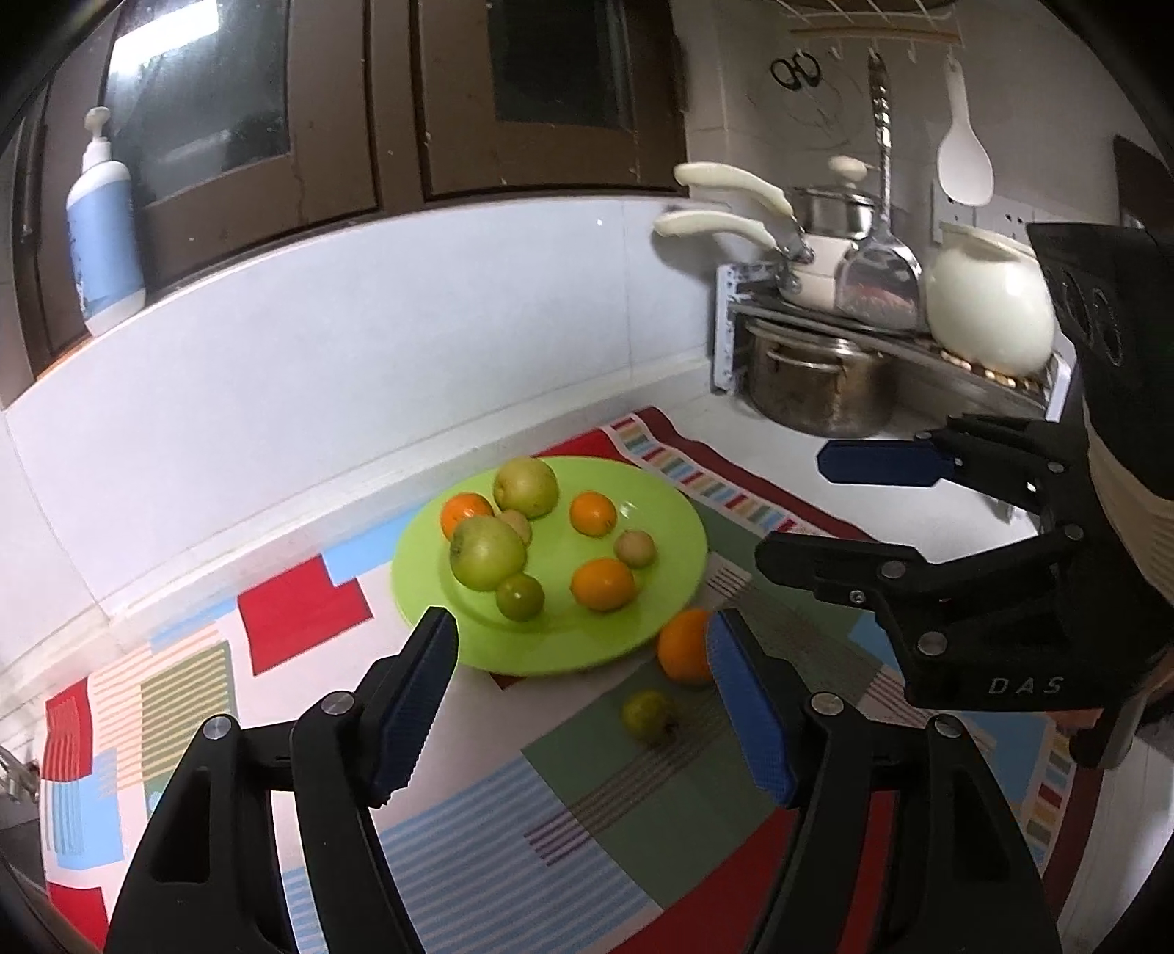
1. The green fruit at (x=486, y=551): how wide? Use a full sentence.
The green fruit at (x=486, y=551) has a width of 4.8 cm.
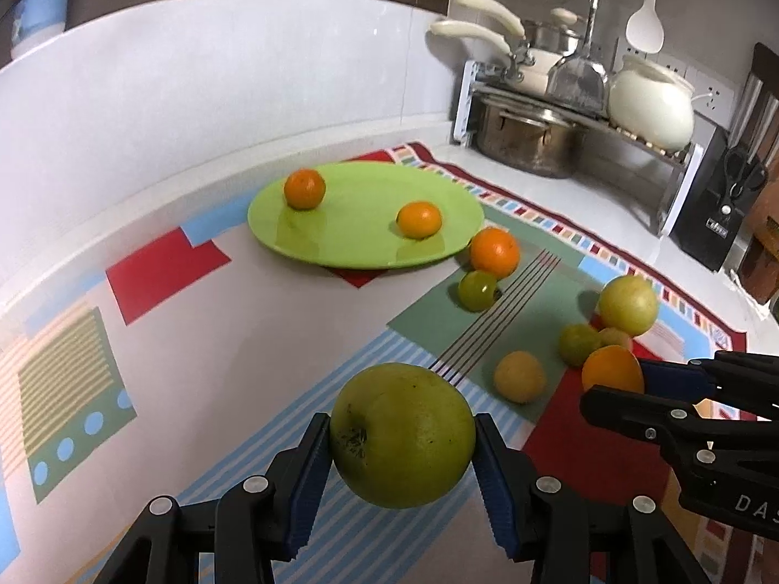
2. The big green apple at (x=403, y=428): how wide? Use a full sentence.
The big green apple at (x=403, y=428) has a width of 4.5 cm.
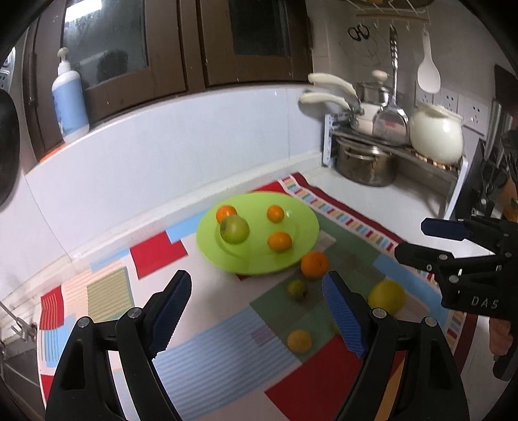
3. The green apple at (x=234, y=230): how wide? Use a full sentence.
The green apple at (x=234, y=230) has a width of 4.9 cm.
